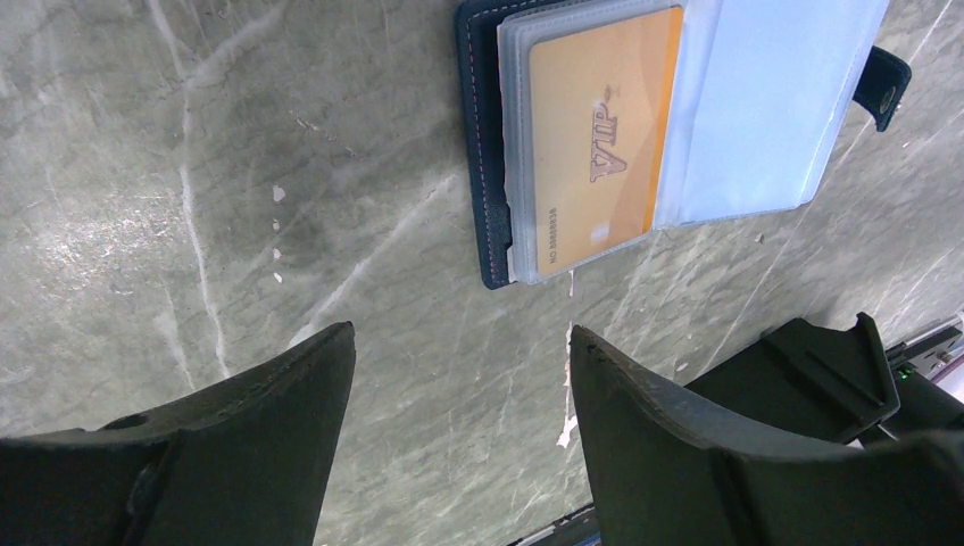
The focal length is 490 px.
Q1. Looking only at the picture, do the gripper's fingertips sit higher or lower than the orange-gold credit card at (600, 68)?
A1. Lower.

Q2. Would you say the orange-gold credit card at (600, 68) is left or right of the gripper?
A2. Right.

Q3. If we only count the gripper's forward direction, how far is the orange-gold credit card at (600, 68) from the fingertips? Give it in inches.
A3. 2.4 in.

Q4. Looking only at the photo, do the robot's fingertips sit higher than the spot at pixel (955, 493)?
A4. Yes.

